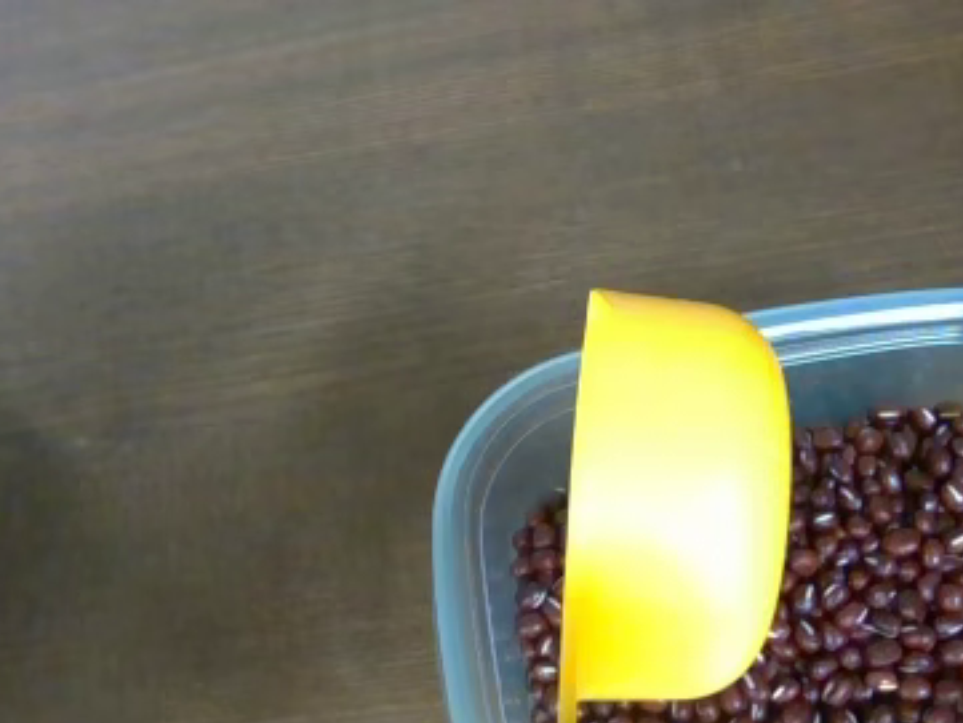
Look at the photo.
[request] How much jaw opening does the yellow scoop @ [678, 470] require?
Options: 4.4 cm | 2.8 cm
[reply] 2.8 cm
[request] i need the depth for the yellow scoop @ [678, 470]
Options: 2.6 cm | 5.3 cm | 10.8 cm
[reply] 10.8 cm
